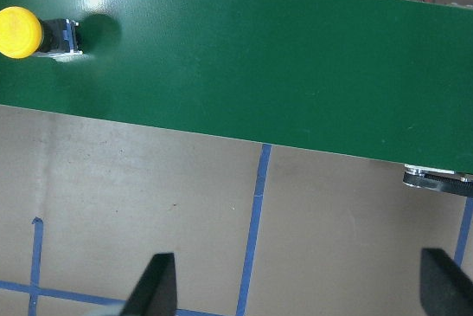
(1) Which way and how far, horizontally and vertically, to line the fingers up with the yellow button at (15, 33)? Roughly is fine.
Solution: The end effector points straight at the yellow button at (15, 33) after shifting 205 millimeters to the left and 102 millimeters up.
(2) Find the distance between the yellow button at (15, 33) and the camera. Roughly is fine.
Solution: The yellow button at (15, 33) is at a depth of 309 millimeters.
